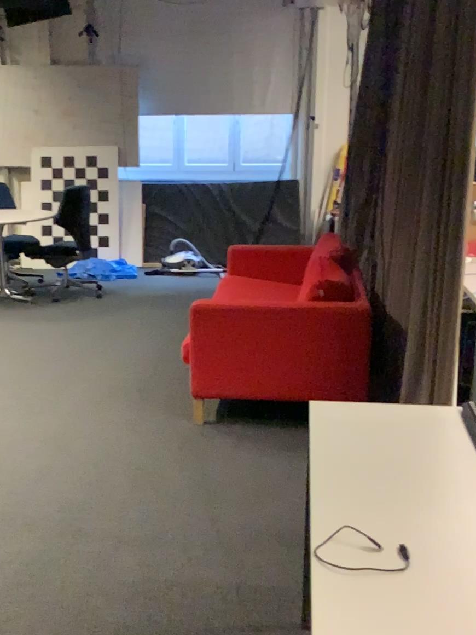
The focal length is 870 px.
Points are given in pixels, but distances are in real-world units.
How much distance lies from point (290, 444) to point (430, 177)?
1410 millimetres

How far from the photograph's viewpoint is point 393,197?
4077 mm

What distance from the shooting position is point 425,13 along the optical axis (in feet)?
11.9

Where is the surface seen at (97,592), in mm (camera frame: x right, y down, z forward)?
(-463, 910, 2825)

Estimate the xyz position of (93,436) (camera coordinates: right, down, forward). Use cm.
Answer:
(-70, 58, 417)

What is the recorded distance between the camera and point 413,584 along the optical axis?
1528 millimetres

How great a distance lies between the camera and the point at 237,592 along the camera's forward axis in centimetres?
285

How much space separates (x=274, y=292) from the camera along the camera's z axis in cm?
447

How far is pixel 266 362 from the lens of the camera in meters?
4.32

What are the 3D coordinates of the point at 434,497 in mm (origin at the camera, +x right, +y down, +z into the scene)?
(422, 388, 1885)

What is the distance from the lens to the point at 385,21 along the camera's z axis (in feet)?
12.6

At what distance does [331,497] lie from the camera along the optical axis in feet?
6.18

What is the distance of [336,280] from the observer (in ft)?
14.4
